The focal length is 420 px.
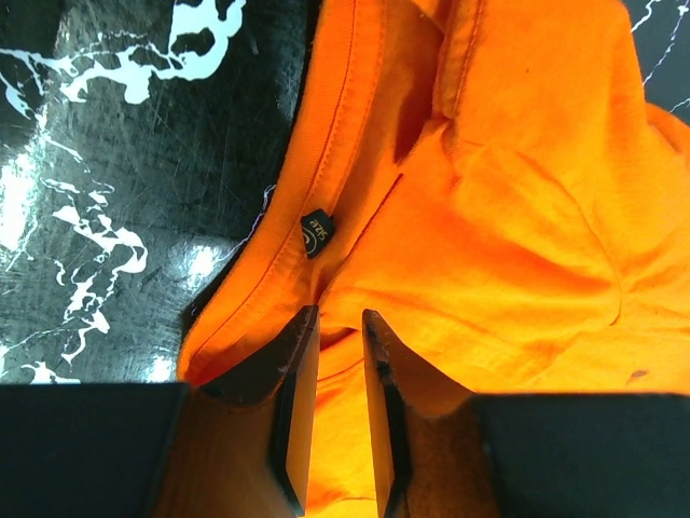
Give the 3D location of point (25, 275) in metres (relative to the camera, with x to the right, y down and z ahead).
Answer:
(-0.102, 0.004, 0.132)

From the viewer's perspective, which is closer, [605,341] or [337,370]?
[337,370]

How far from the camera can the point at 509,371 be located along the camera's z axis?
24.2cm

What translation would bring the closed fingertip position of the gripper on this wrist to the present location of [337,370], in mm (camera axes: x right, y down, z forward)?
(-2, 30, 43)

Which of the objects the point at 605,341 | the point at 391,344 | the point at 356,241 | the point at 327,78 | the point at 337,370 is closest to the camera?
the point at 391,344

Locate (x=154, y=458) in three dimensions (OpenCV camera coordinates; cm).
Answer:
(-1.5, 1.5, 3.2)

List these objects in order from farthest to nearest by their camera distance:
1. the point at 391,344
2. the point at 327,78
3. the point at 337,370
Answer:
the point at 337,370 > the point at 327,78 > the point at 391,344

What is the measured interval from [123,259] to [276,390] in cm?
9.3

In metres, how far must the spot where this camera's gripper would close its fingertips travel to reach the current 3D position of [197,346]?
0.06

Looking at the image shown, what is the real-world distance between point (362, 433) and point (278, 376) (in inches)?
6.79

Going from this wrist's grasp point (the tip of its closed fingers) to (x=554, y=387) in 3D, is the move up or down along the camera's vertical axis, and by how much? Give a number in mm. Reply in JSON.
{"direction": "down", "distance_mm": 66}

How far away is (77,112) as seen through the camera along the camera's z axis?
113 mm

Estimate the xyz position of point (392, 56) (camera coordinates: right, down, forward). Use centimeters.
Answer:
(1.4, -6.2, 12.6)

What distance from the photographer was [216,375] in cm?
17.3

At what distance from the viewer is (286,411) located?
7.4 cm

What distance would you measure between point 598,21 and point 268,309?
14.3 cm

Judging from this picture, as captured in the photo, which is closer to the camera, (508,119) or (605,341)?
(508,119)

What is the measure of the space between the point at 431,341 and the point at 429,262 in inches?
2.04

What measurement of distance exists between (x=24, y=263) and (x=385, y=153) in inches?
4.71

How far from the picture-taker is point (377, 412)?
102 mm

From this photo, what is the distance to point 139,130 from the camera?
0.12 m

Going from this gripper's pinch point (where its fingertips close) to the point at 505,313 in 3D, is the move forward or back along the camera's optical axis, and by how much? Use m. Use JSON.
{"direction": "forward", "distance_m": 0.057}

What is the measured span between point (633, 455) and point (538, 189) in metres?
0.14

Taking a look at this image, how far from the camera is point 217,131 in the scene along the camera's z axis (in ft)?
0.42

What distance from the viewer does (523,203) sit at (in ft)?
0.52

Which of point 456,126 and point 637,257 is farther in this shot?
point 637,257

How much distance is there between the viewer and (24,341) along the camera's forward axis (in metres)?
0.14
